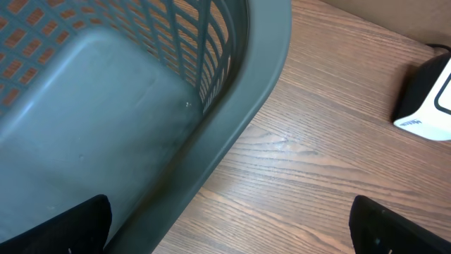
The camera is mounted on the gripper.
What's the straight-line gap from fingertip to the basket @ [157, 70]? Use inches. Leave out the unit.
12.0

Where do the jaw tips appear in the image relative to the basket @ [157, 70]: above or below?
below

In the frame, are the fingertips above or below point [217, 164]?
below

